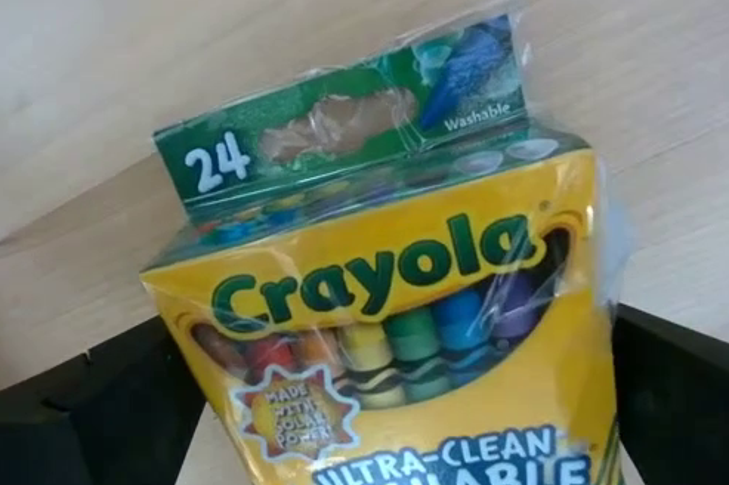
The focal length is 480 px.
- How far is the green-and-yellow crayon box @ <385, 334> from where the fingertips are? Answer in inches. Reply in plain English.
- The green-and-yellow crayon box @ <385, 334> is located 1.2 in from the end effector's fingertips.
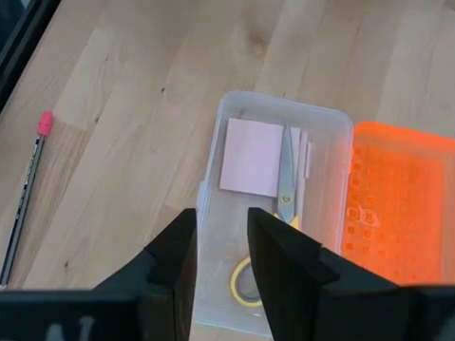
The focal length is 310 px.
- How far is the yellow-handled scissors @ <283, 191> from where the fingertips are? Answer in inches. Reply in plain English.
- The yellow-handled scissors @ <283, 191> is located 8.8 in from the end effector's fingertips.
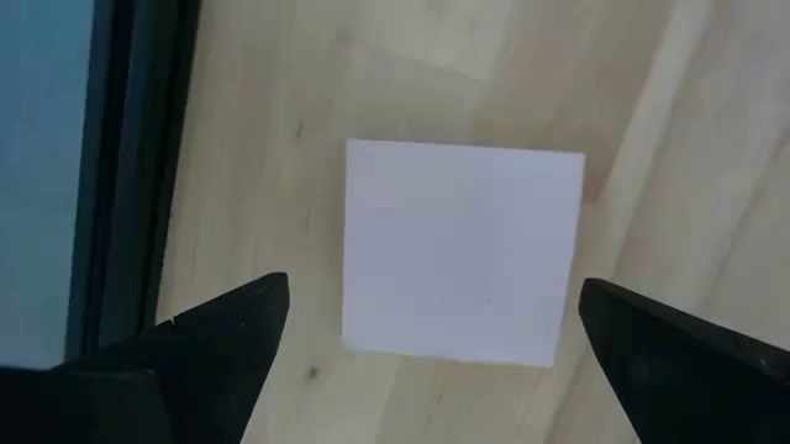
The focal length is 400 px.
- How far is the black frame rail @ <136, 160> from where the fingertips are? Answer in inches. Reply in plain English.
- The black frame rail @ <136, 160> is located 4.5 in from the end effector's fingertips.
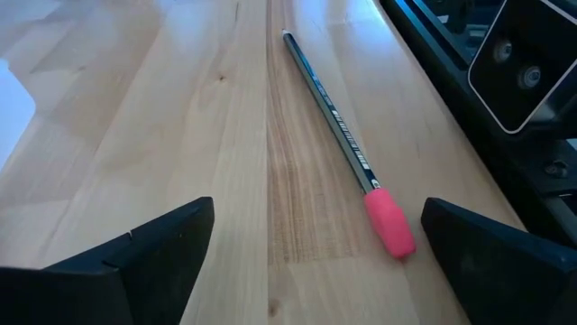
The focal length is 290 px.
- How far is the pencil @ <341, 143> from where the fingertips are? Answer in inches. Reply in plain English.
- The pencil @ <341, 143> is located 1.7 in from the end effector's fingertips.
